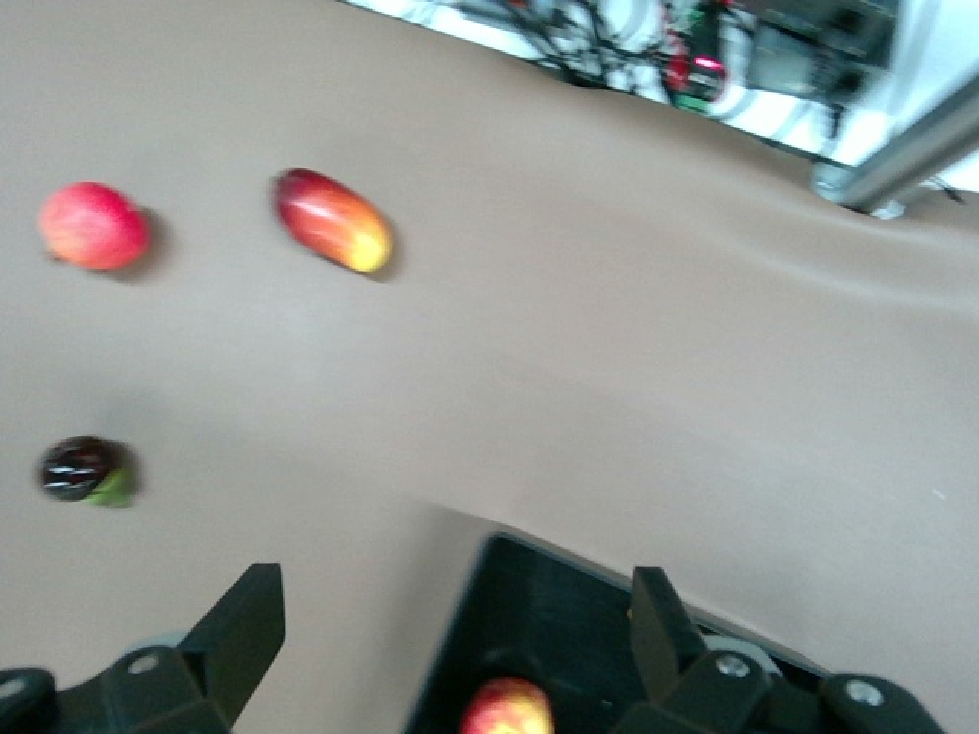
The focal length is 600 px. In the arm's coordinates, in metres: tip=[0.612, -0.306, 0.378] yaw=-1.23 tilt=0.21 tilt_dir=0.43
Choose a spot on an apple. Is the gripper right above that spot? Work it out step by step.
Apple: at (508, 704)
Spot straight below the gripper: (494, 493)
Offset right in the image ≈ 0.010 m
Offset up in the image ≈ -0.161 m
Image right, in the arm's axes = (cos(yaw), sin(yaw)) = (cos(-1.23), sin(-1.23)) = (0.334, -0.942)
Image up, in the arm's axes = (-sin(yaw), cos(yaw)) = (0.942, 0.334)
Move = offset right × image right + offset up × image up = 0.010 × (0.334, -0.942) + (-0.161) × (0.942, 0.334) = (-0.148, -0.063) m
Goal = tip + move = (0.612, -0.306) + (-0.148, -0.063) = (0.464, -0.369) m
Distance to move = √((-0.148)² + (-0.063)²) = 0.161 m
Lined up (within 0.02 m)? 0.161 ≥ 0.02, so no
